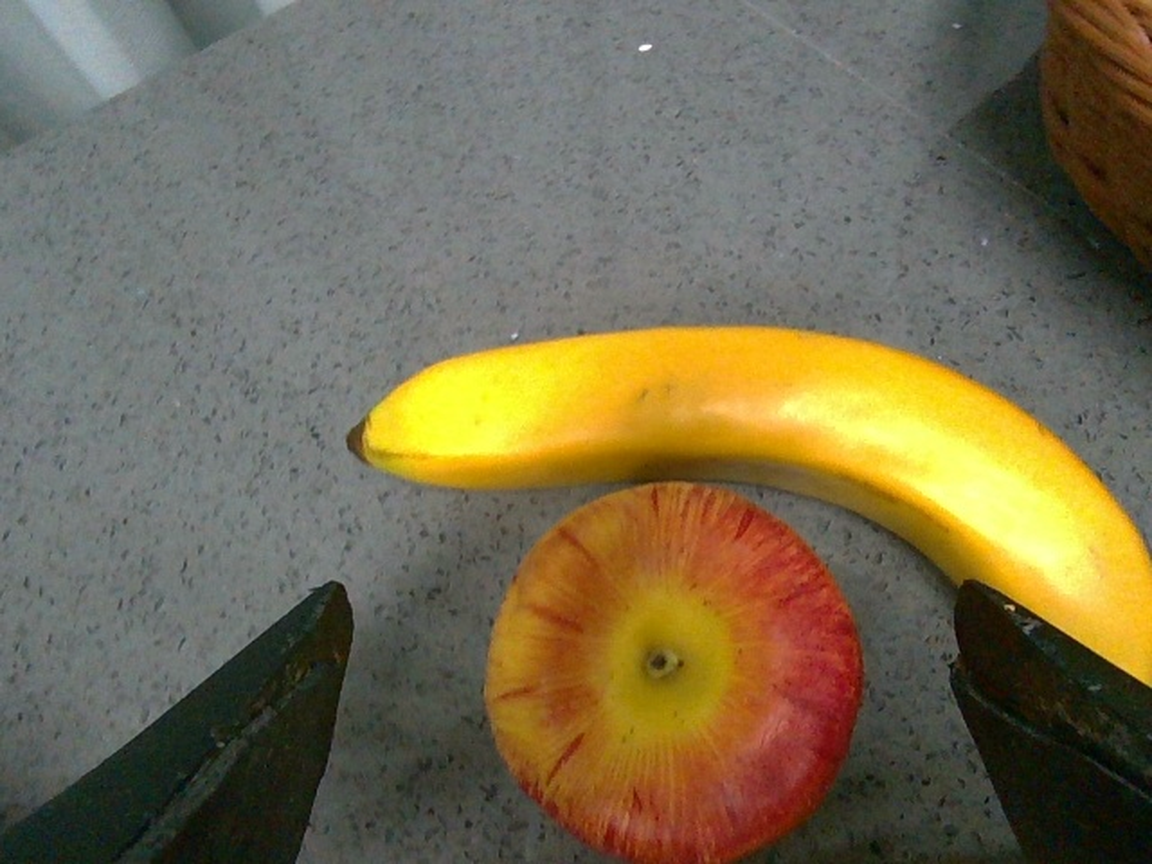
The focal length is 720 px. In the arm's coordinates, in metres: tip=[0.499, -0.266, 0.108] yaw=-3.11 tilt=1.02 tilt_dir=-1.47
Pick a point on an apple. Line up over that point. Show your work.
Apple: at (675, 675)
Spot straight below the gripper: (639, 620)
Offset right in the image ~ 0.006 m
Offset up in the image ~ -0.009 m
Image right, in the arm's axes = (cos(yaw), sin(yaw)) = (cos(-3.11), sin(-3.11)) = (-1.000, -0.032)
Image up, in the arm's axes = (-sin(yaw), cos(yaw)) = (0.032, -1.000)
Move = offset right * image right + offset up * image up = 0.006 * (-1.000, -0.032) + (-0.009) * (0.032, -1.000) = (-0.006, 0.009) m
Target = tip + move = (0.499, -0.266) + (-0.006, 0.009) = (0.493, -0.257) m
Length of the move = sqrt((-0.006)**2 + 0.009**2) = 0.011 m
Lined up before moving (within 0.02 m)? 0.011 < 0.02, so yes
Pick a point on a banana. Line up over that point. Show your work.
Banana: at (756, 423)
Spot straight below the gripper: (639, 620)
Offset right in the image ~ 0.028 m
Offset up in the image ~ 0.049 m
Image right, in the arm's axes = (cos(yaw), sin(yaw)) = (cos(-3.11), sin(-3.11)) = (-1.000, -0.032)
Image up, in the arm's axes = (-sin(yaw), cos(yaw)) = (0.032, -1.000)
Move = offset right * image right + offset up * image up = 0.028 * (-1.000, -0.032) + 0.049 * (0.032, -1.000) = (-0.026, -0.050) m
Target = tip + move = (0.499, -0.266) + (-0.026, -0.050) = (0.473, -0.316) m
Length of the move = sqrt((-0.026)**2 + (-0.050)**2) = 0.056 m
Lined up before moving (within 0.02 m)? 0.056 >= 0.02, so no
